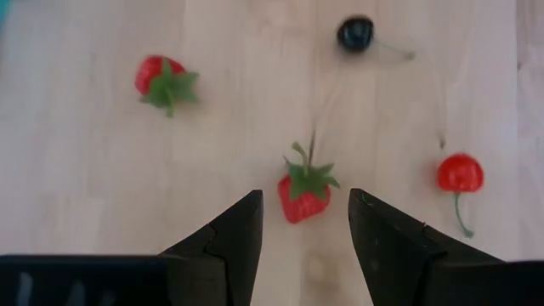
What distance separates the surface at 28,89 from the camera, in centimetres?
20.3 cm
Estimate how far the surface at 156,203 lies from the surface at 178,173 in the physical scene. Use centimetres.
2.5 cm
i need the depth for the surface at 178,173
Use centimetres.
19.2 cm
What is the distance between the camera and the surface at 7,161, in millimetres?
197 mm
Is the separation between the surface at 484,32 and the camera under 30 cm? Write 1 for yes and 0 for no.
1
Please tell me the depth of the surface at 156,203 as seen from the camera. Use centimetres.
19.0 cm
